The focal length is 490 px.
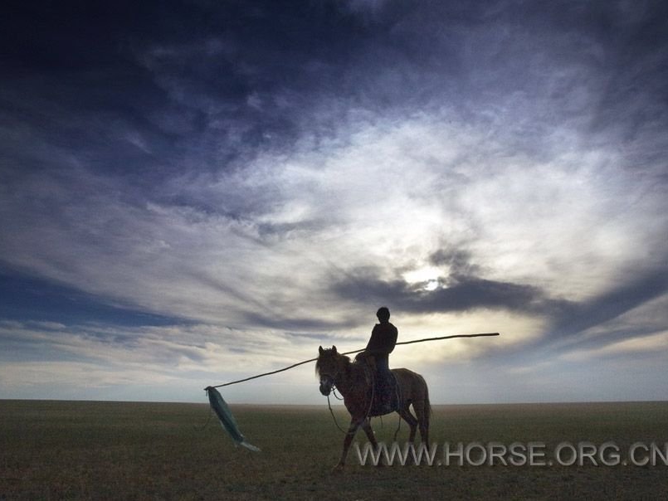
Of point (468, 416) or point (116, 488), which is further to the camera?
point (468, 416)

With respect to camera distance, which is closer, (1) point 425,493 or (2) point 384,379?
(1) point 425,493

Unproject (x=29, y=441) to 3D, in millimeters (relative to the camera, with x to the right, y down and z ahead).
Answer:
(-12923, 8165, 20865)

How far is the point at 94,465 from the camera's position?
45.7 ft

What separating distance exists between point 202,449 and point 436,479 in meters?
10.7

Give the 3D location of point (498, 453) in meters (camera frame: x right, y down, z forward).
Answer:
(5.50, 6.82, 16.25)

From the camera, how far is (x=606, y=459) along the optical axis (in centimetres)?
1462

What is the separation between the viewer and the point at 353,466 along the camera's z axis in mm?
12944

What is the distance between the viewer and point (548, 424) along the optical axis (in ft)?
120

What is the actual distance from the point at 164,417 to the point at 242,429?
74.7 feet

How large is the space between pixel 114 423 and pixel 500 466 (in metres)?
33.3

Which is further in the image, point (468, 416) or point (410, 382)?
point (468, 416)

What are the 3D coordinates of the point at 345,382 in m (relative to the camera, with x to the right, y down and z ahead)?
(0.30, 3.37, 12.31)

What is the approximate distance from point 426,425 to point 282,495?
593cm

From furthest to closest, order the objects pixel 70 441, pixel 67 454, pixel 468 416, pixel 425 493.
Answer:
pixel 468 416 > pixel 70 441 > pixel 67 454 > pixel 425 493

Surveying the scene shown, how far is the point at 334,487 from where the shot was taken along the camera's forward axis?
10.2 metres

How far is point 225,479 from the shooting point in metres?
11.5

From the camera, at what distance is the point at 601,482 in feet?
35.4

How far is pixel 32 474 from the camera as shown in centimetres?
1225

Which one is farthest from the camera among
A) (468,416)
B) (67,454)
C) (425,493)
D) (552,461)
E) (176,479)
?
(468,416)

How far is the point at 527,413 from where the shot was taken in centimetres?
6690

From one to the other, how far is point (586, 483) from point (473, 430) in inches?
763

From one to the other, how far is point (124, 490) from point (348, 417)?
57111mm
